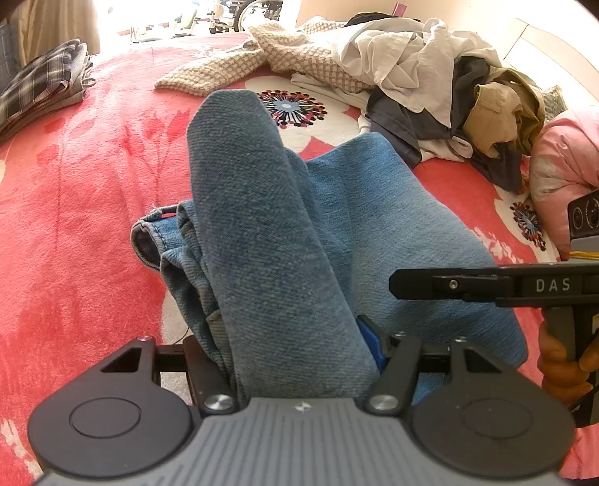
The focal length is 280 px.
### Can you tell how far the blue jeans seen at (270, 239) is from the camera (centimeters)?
7.5 cm

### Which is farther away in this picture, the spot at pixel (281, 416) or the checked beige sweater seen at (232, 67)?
The checked beige sweater seen at (232, 67)

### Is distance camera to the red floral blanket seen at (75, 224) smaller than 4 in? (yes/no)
No

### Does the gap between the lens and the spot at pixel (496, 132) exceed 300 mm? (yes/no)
Yes

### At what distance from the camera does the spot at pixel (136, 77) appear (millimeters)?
386 mm

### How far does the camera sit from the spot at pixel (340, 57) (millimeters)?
384 mm

